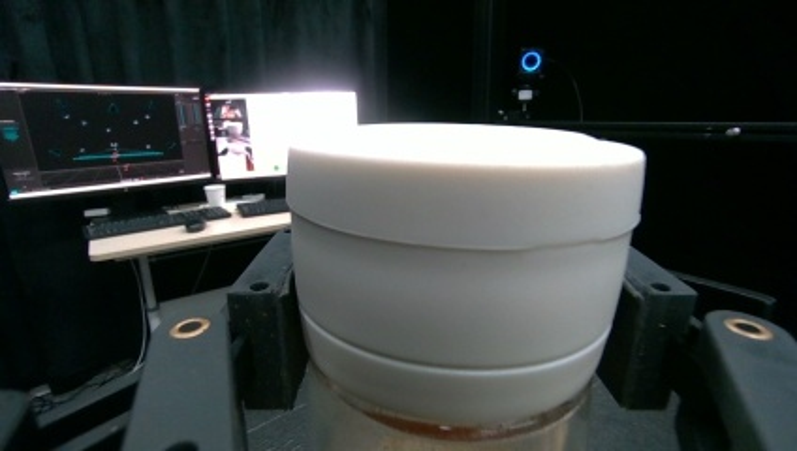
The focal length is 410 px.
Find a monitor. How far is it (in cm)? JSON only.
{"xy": [98, 138], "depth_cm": 138.4}
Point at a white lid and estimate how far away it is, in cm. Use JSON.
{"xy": [534, 186], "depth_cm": 5.0}
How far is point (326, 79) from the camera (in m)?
2.658
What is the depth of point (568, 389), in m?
0.064
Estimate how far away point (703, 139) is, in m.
0.873
